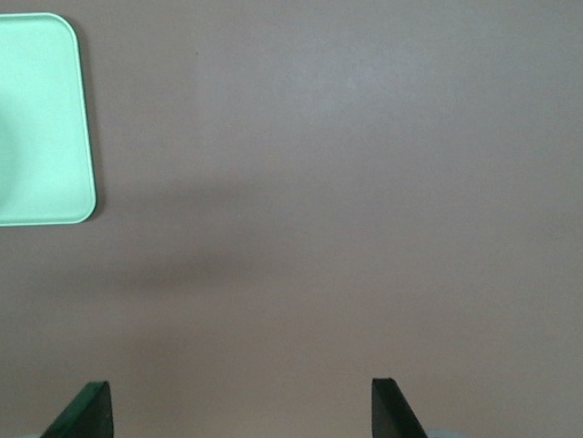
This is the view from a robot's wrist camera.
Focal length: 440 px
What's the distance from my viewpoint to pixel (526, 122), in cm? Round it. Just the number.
60
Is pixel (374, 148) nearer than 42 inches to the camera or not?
Yes.
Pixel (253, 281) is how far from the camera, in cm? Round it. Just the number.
62
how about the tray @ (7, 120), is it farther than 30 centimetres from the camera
Yes.
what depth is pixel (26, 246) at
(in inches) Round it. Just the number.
24
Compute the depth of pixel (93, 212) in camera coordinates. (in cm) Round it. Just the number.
59
